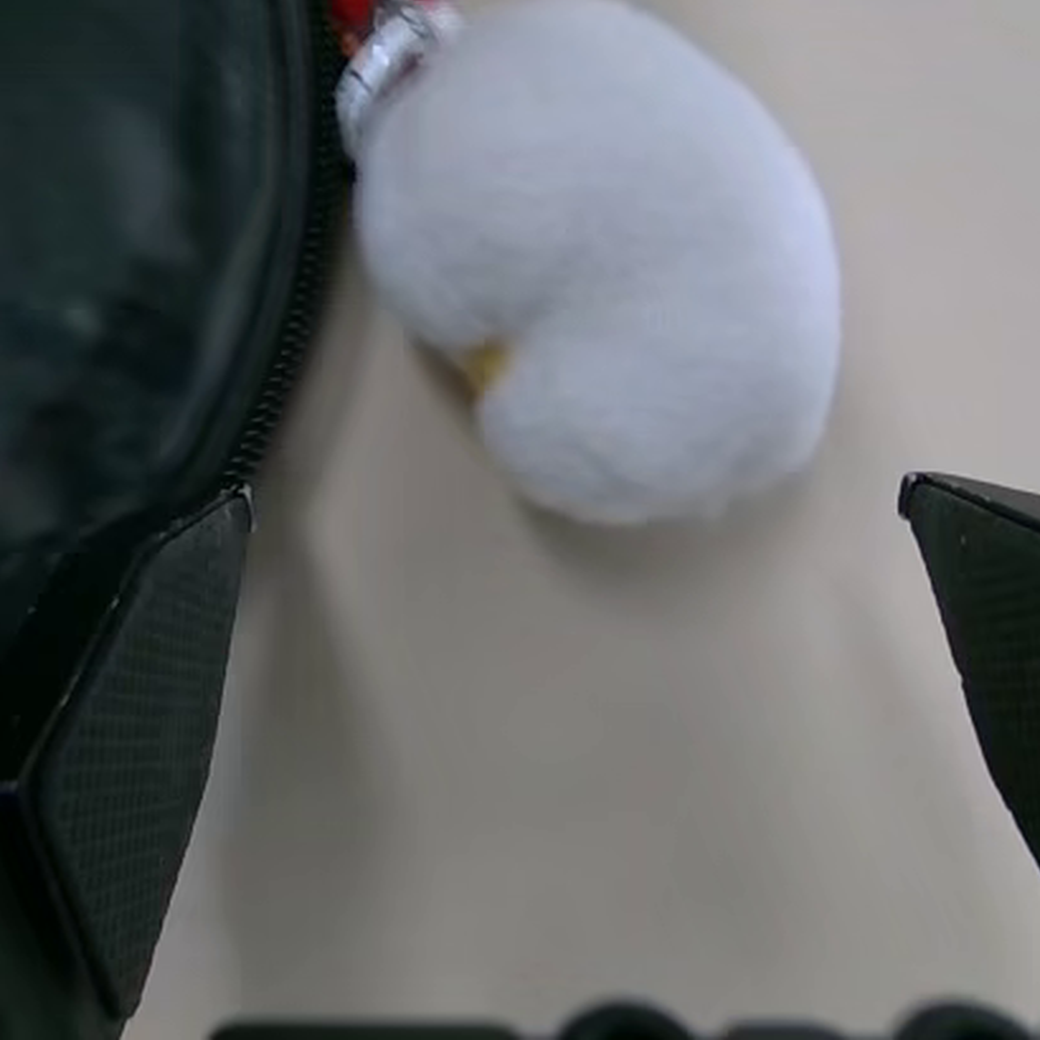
Input: Work out how far the white pompom is from the camera's viewpoint.
Output: 10.4 cm
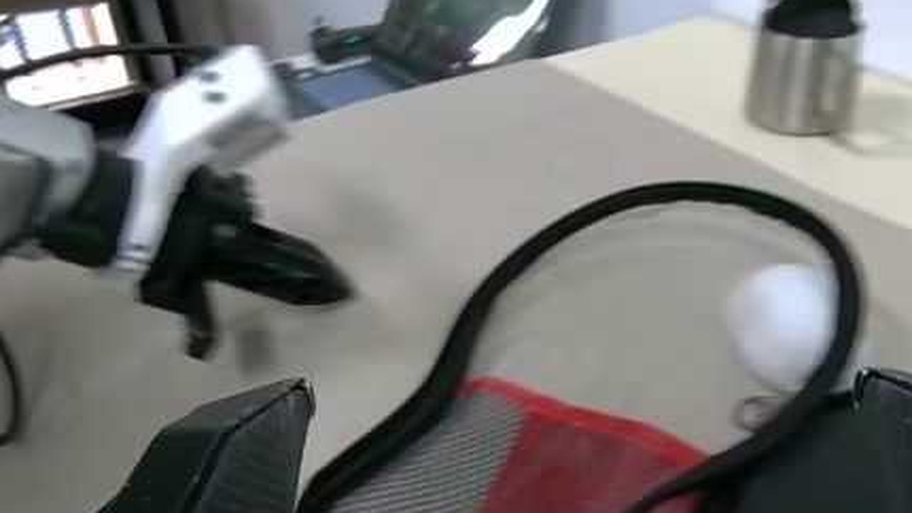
Input: Work out how far the white pompom is from the camera's viewpoint.
Output: 35.8 cm
